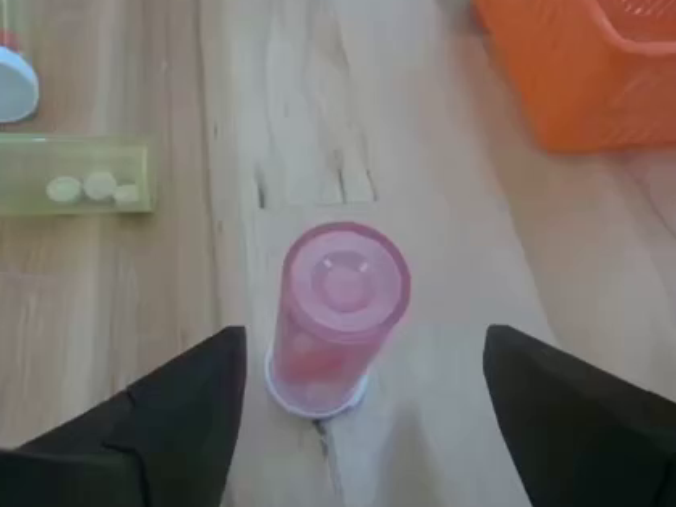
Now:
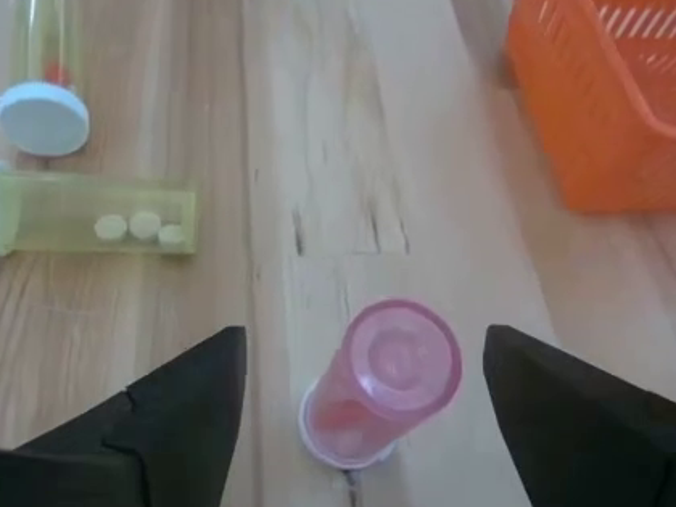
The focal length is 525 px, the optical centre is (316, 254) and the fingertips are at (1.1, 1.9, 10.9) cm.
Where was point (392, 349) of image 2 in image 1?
[338, 272]
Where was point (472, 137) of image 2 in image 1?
[441, 86]
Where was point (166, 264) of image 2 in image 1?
[123, 224]
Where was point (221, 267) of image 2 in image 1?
[182, 226]
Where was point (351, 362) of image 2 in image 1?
[296, 293]
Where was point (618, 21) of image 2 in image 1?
out of view
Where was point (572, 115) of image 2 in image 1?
[539, 50]
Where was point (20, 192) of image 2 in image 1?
out of view
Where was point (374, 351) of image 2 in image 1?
[319, 278]
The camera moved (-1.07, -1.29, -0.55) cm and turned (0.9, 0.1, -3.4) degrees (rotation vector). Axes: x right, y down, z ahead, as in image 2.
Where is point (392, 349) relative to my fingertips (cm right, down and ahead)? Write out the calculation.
In image 1: (338, 272)
Lens distortion: small
With the camera's turn undone = (338, 272) rotated by (-0.9, -0.1, 3.4) degrees = (336, 282)
Disparity in y = 282 - 349 = -67 px
Pixels from centre = 282 - 254 = 28 px
Depth = (focal length × move down - pixels from centre × move ahead) / disparity = (525 × (-1.29) - 28 × (-0.55)) / (-67) = (-677.25 - (-15.4)) / (-67) = -661.85 / (-67) = 9.9 cm
Right of the camera = (x - centre x) × depth / focal length = (392 - 316) × 9.9 / 525 = 1.4 cm
Down from the camera = (y - centre y) × depth / focal length = (349 - 254) × 9.9 / 525 = 1.8 cm
From the fingertips = (right, down, depth) - fingertips = (1.4, 1.8, 9.9) - (1.1, 1.9, 10.9) = (0.3, -0.1, -1.0) cm
Between the fingers? yes
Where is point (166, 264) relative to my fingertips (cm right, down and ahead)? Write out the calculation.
In image 1: (123, 224)
Lens distortion: small
With the camera's turn undone = (123, 224) rotated by (-0.9, -0.1, 3.4) degrees = (124, 221)
Disparity in y = 221 - 264 = -43 px
Pixels from centre = 221 - 254 = -33 px
Depth = (focal length × move down - pixels from centre × move ahead) / disparity = (525 × (-1.29) - (-33) × (-0.55)) / (-43) = (-677.25 - 18.15) / (-43) = -695.4 / (-43) = 16.2 cm
Right of the camera = (x - centre x) × depth / focal length = (166 - 316) × 16.2 / 525 = -4.6 cm
Down from the camera = (y - centre y) × depth / focal length = (264 - 254) × 16.2 / 525 = 0.3 cm
From the fingertips = (right, down, depth) - fingertips = (-4.6, 0.3, 16.2) - (1.1, 1.9, 10.9) = (-5.7, -1.6, 5.3) cm
Between the fingers? no
